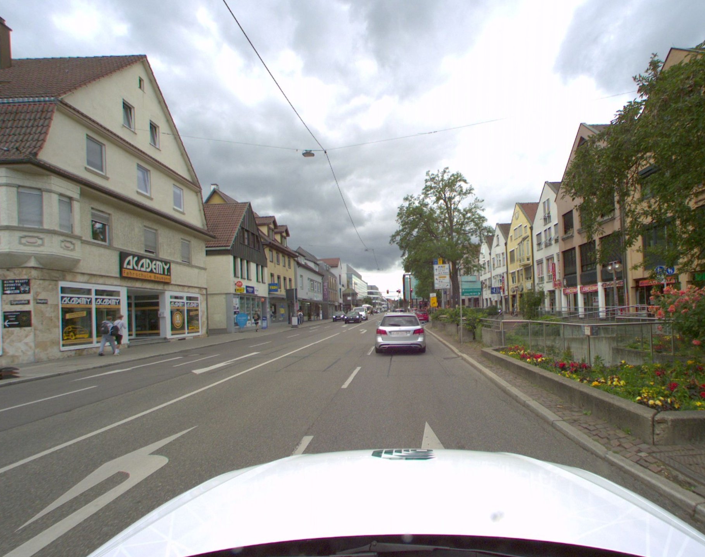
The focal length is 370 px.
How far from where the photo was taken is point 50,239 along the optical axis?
51.6ft

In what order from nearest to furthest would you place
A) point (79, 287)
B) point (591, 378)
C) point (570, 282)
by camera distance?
point (591, 378)
point (79, 287)
point (570, 282)

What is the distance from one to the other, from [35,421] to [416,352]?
990 cm

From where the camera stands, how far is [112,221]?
769 inches

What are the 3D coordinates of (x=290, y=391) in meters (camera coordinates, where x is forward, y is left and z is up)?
(7.32, 1.17, -2.16)

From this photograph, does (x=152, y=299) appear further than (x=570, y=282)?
No

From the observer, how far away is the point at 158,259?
74.1ft

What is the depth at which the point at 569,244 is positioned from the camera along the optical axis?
105 feet

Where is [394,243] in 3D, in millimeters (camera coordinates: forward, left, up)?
(42833, -4972, 3885)

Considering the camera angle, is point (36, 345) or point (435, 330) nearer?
point (36, 345)

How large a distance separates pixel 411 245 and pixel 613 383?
34694 millimetres

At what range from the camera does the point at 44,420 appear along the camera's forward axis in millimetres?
6279

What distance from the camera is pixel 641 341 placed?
415 inches

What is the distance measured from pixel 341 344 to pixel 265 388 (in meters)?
9.54

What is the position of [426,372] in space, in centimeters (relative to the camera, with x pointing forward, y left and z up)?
(882, -181, -226)

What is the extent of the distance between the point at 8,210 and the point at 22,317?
3.80m

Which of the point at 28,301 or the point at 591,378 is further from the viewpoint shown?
the point at 28,301

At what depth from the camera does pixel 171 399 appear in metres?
7.09

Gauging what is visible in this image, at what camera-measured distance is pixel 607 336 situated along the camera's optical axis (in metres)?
16.0

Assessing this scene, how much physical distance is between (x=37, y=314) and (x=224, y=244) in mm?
17541

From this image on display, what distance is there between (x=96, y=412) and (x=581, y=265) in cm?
3360

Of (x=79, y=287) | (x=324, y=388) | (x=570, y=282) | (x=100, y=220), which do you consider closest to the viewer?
(x=324, y=388)

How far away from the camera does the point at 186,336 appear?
972 inches
